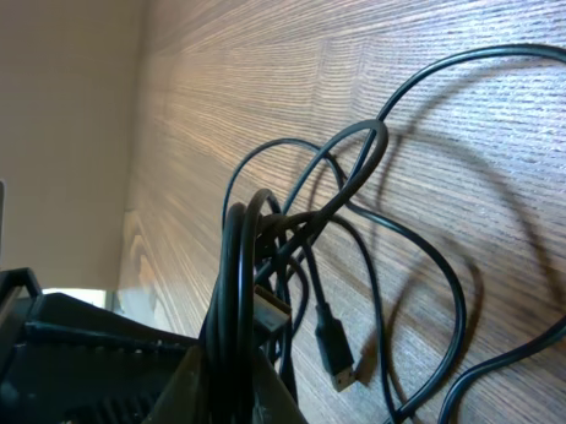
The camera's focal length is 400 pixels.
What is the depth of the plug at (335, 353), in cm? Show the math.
True size ~ 4.3 cm
Opposite edges: (320, 304), (346, 388)
Size in pixels = sqrt((346 - 320)**2 + (388 - 304)**2) = 88 px
Distance from the camera = focal length * true size / size in pixels = 400 * 4.3 / 88 = 19.5 cm
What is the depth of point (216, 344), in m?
0.087
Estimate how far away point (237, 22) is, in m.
0.348
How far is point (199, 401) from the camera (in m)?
0.072
